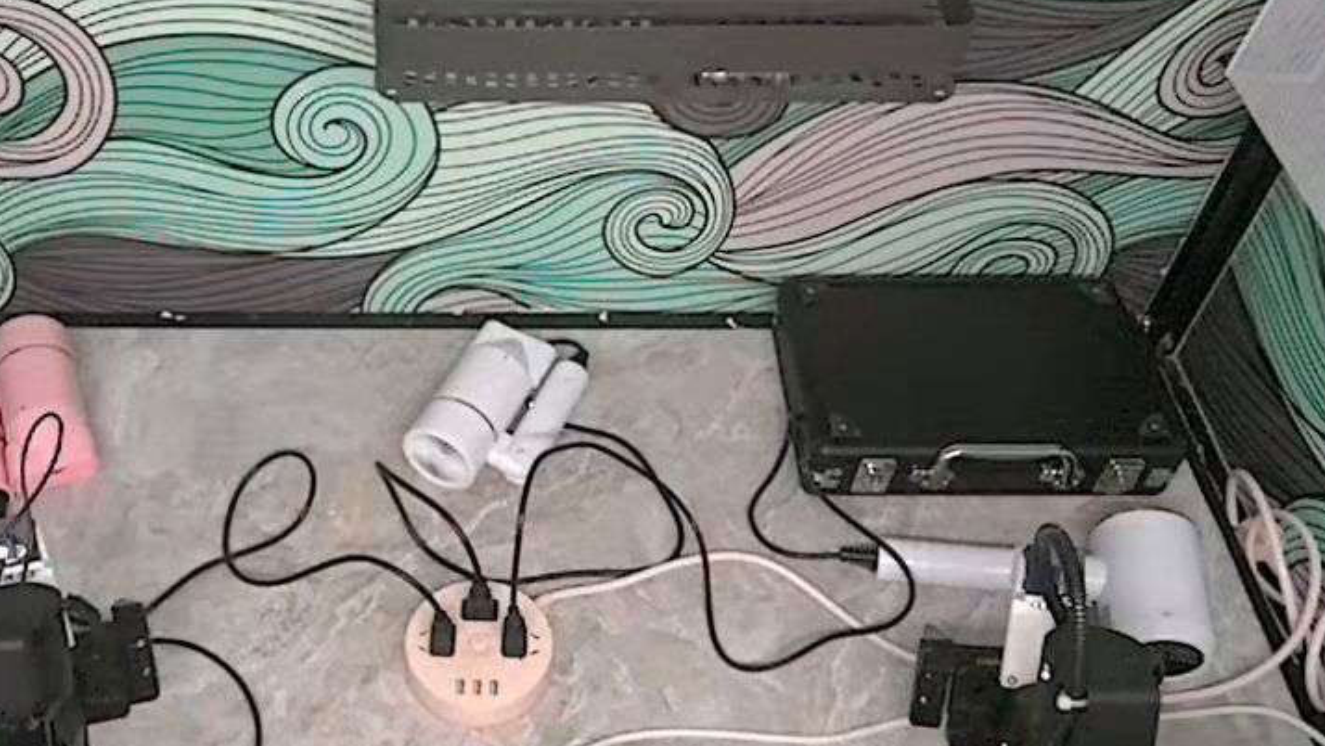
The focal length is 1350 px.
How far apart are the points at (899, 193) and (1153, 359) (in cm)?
30.9
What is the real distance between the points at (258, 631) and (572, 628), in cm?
24.0
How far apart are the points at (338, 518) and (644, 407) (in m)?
0.294
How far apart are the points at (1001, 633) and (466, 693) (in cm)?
35.9
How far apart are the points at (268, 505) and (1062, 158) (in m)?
0.735
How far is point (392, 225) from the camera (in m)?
1.200
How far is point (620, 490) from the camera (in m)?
1.117
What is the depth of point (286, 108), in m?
1.113
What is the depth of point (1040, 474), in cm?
107.4
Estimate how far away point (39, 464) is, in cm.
109.7
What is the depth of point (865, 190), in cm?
118.0
